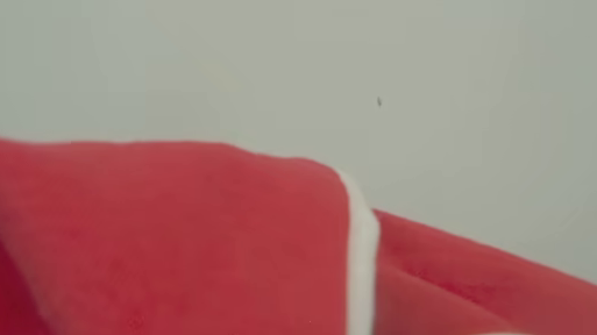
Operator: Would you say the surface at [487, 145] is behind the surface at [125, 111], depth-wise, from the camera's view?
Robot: No
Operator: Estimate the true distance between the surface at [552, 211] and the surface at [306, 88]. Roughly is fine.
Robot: Just about 26 centimetres.
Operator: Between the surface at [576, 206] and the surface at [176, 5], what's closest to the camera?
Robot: The surface at [576, 206] is nearer.
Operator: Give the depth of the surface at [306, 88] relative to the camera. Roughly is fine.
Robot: I'd estimate 58 centimetres.
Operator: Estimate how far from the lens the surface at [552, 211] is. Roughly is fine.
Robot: Close to 53 centimetres.
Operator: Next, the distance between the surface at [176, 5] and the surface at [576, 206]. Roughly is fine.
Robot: roughly 44 centimetres
